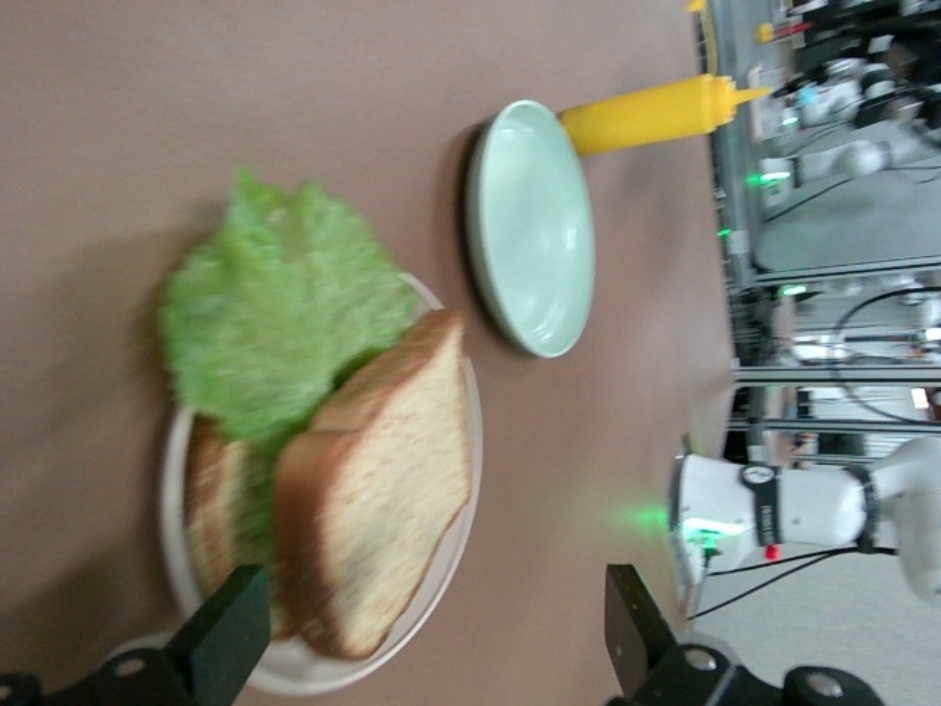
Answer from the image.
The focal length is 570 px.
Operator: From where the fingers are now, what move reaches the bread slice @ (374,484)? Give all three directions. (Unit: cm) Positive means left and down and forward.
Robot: 2.9, -0.8, 5.8
